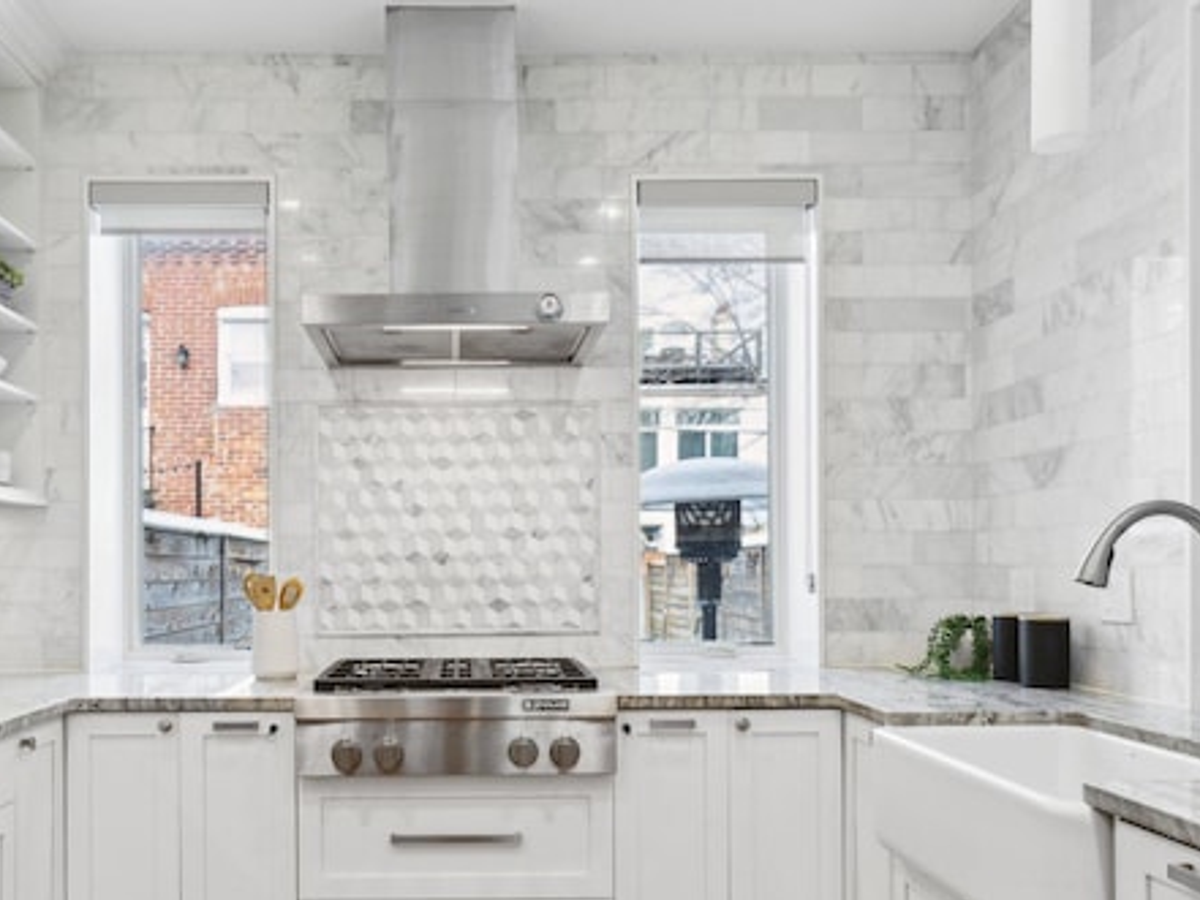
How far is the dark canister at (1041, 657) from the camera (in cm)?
256.6
